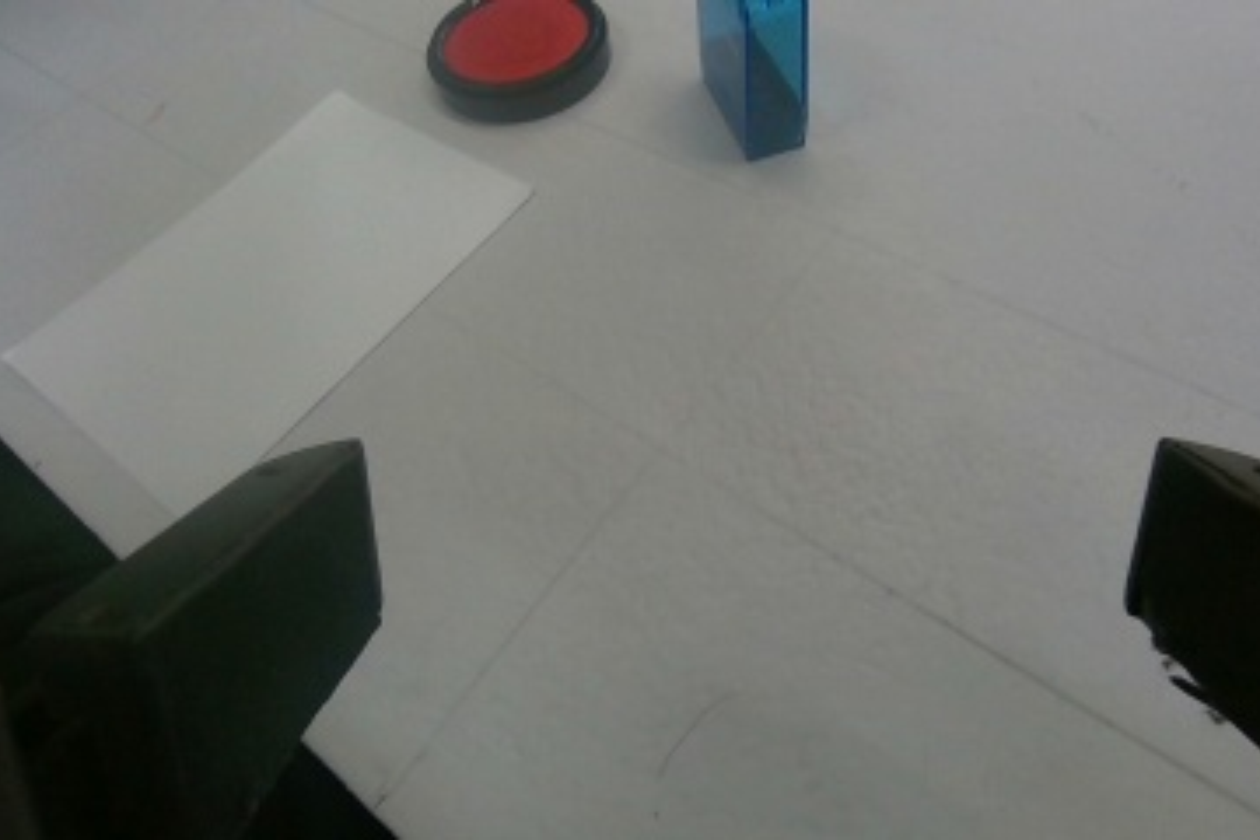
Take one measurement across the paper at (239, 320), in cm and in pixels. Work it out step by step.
Actual size: about 14.7 cm
Endpoints: (94, 436), (453, 152)
Apparent size = sqrt((453 - 94)^2 + (436 - 152)^2) = 458 px
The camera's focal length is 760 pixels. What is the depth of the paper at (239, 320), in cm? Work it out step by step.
Distance from the camera = focal length * actual size / apparent size = 760 * 14.7 / 458 = 24.4 cm
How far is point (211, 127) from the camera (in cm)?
29.7
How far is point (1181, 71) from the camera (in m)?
0.26
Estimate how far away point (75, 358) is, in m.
0.24
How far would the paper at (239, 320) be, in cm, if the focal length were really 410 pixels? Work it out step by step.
Distance from the camera = focal length * actual size / apparent size = 410 * 14.7 / 458 = 13.2 cm
